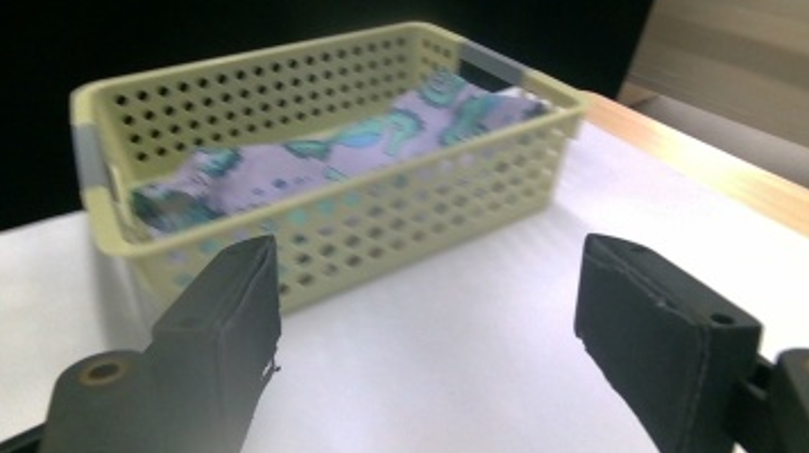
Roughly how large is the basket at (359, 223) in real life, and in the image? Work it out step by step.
Physical size ≈ 28.0 cm
Opposite edges: (90, 216), (578, 122)
Apparent size = √((578 − 90)² + (216 − 122)²) = 497 px
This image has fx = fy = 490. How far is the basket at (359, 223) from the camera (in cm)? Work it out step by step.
Distance from the camera = focal length × physical size / apparent size = 490 × 28.0 / 497 = 27.6 cm
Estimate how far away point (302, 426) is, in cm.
23.4
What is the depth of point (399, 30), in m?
0.434
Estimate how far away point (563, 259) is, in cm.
32.1
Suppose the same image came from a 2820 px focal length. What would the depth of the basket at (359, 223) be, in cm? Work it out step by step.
Distance from the camera = focal length × physical size / apparent size = 2820 × 28.0 / 497 = 158.9 cm
